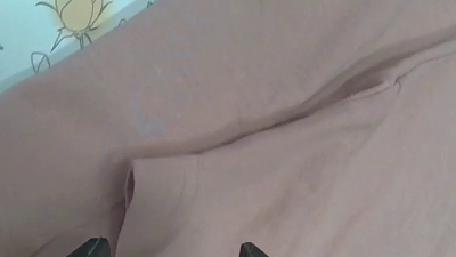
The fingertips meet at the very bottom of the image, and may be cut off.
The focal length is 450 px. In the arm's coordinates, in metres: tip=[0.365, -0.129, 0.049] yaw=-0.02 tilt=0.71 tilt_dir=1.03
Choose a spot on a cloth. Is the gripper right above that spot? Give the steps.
Cloth: pixel (326, 101)
Spot straight below the gripper: (139, 220)
Error right in the image ≈ 0.087 m
Error up in the image ≈ 0.046 m
Image right, in the arm's axes = (cos(yaw), sin(yaw)) = (cos(-0.02), sin(-0.02)) = (1.000, -0.020)
Image up, in the arm's axes = (-sin(yaw), cos(yaw)) = (0.020, 1.000)
Move = error right × image right + error up × image up = 0.087 × (1.000, -0.020) + 0.046 × (0.020, 1.000) = (0.088, 0.044) m
Goal = tip + move = (0.365, -0.129) + (0.088, 0.044) = (0.453, -0.085) m
Distance to move = √(0.088² + 0.044²) = 0.098 m
Lined up (within 0.02 m)? 0.098 ≥ 0.02, so no
